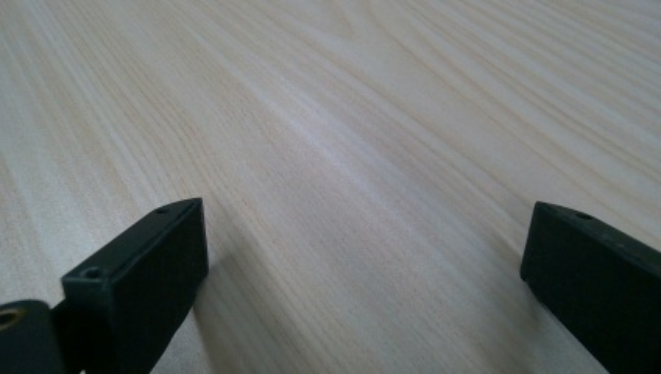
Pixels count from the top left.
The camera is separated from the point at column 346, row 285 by 9.6 cm.
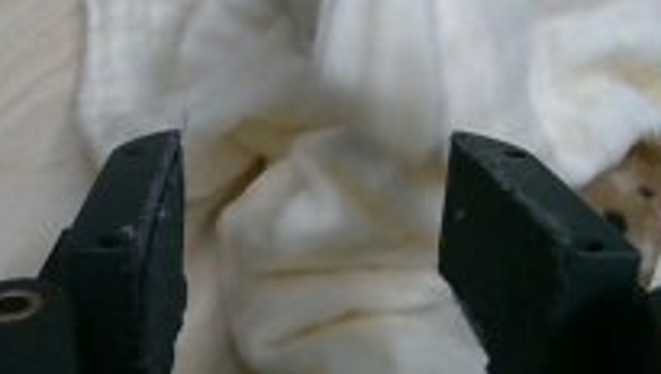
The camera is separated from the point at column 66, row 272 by 6.9 cm.
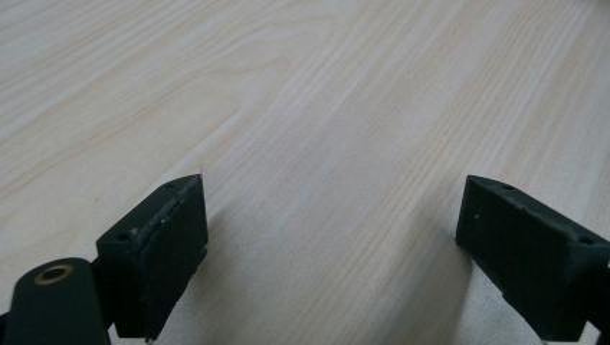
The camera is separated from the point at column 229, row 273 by 9.8 cm.
